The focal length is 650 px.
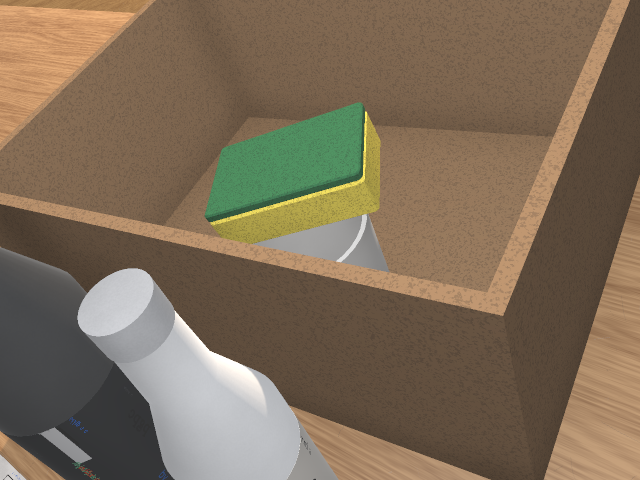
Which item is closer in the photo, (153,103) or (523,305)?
(523,305)

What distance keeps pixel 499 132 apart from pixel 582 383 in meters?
0.246

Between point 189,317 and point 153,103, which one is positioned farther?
point 153,103

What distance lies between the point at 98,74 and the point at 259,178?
0.231 meters

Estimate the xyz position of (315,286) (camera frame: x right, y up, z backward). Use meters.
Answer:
(-0.002, -0.021, -0.301)

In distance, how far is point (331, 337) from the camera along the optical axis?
1.099ft

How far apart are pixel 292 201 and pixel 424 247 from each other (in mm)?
164

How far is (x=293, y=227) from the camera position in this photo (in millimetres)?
394

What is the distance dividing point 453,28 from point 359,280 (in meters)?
0.306

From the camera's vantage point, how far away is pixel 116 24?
1.031 metres

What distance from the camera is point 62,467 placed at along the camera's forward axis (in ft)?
1.084

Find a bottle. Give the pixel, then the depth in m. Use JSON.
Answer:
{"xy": [197, 390], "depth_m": 0.250}

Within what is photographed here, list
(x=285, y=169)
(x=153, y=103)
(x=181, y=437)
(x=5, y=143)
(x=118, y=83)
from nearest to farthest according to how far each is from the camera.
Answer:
(x=181, y=437)
(x=285, y=169)
(x=5, y=143)
(x=118, y=83)
(x=153, y=103)

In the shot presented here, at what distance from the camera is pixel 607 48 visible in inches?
13.22

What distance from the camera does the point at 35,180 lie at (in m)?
0.504

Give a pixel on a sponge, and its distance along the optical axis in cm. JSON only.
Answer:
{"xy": [297, 177], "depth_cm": 37.9}

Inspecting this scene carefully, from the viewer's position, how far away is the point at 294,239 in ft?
1.545

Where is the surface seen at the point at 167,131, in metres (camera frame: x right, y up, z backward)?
(-0.145, 0.104, -0.616)

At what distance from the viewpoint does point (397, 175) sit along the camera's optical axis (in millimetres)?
574
